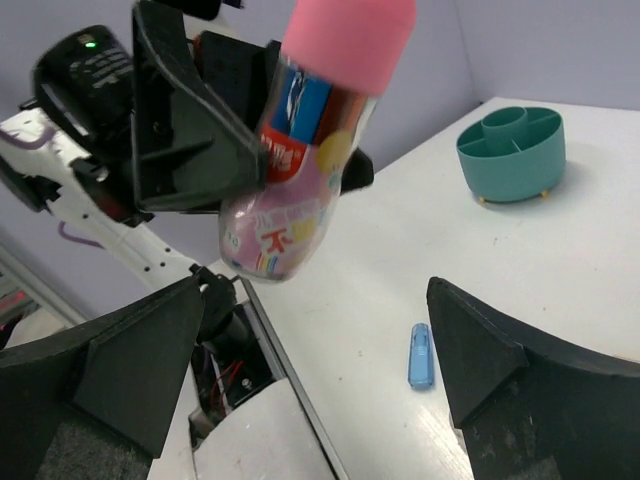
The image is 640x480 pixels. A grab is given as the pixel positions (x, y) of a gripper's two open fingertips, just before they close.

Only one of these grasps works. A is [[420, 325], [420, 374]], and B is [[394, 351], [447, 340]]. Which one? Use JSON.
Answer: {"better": "B", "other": "finger_hits_object"}

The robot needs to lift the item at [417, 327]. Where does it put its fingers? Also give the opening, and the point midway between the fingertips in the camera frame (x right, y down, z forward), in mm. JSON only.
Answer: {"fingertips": [[403, 358], [441, 352]], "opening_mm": 45, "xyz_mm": [108, 138, 456]}

